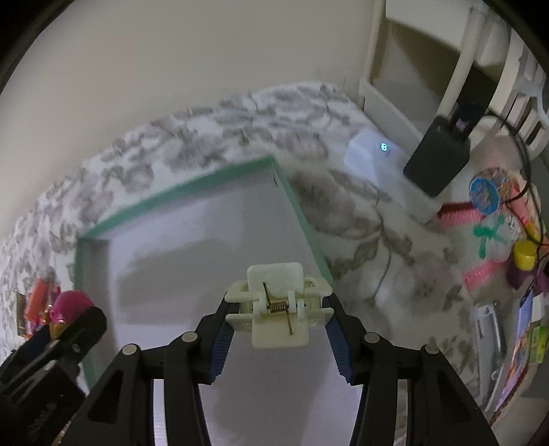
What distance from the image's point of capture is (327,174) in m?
0.201

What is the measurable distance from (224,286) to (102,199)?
219mm

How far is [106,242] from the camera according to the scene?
174 mm

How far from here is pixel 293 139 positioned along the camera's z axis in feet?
0.737

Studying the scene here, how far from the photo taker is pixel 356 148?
0.184 m

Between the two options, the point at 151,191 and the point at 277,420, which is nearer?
the point at 277,420

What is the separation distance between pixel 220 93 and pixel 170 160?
0.164 m

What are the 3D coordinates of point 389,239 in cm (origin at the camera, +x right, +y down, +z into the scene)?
(10.0, -0.2, 17.2)

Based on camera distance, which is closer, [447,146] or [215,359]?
[215,359]

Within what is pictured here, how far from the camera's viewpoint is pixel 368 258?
0.166 meters

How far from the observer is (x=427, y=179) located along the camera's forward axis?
0.146m

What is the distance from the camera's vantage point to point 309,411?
0.117 meters

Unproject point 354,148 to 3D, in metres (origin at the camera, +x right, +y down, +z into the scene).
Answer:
(0.076, -0.093, 0.185)

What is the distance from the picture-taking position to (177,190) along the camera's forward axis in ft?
0.552

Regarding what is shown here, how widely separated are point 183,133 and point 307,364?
0.299m

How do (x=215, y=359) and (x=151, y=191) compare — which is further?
(x=151, y=191)

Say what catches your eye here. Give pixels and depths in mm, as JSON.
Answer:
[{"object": "box", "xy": [178, 191], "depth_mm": 171}, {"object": "cream clothespin", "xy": [278, 305], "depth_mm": 82}]

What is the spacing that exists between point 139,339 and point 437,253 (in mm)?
287
